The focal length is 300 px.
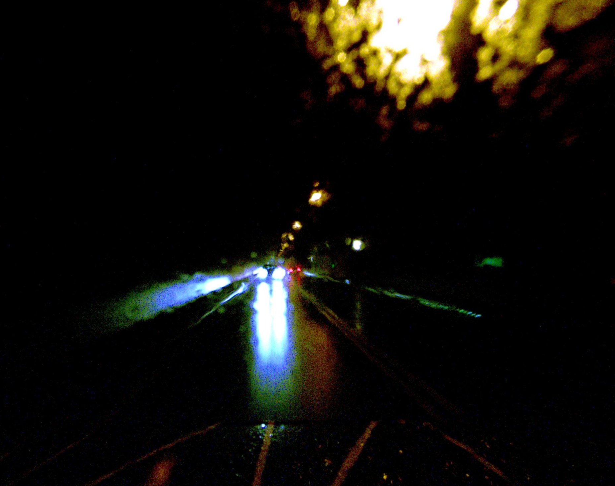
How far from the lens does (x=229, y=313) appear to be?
1012 centimetres

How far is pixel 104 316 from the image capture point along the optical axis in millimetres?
5568

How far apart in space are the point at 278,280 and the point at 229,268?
6008mm

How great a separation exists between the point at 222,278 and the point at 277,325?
483 inches

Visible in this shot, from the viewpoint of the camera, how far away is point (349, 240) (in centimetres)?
2774

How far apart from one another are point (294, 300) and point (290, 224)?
42.4 ft

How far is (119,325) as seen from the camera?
19.7 feet

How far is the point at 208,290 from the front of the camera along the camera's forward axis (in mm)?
14580

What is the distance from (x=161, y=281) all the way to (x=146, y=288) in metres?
1.20

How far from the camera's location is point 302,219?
23237 millimetres

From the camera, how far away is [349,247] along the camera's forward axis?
28315mm

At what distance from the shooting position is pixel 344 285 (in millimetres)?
21772

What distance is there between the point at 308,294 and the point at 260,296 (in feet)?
8.73

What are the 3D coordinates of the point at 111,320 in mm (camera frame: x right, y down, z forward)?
(-4041, 1591, 5747)

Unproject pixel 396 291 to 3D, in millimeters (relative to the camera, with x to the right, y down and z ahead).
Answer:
(4455, 2445, 15746)

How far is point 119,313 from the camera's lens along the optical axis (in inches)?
240

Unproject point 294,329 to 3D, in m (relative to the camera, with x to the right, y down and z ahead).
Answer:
(-0.32, 2.22, 7.67)

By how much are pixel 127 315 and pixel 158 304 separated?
1.79 meters
